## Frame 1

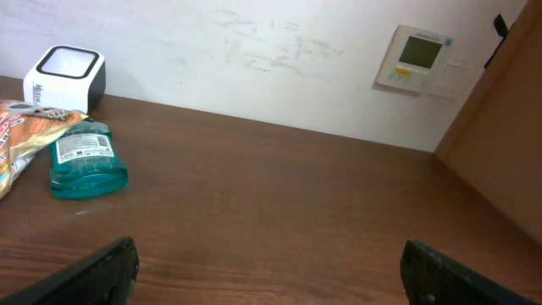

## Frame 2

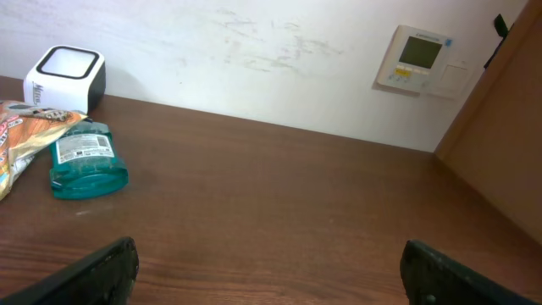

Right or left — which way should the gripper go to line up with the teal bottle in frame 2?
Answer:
left
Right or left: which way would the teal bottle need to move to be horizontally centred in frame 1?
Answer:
right
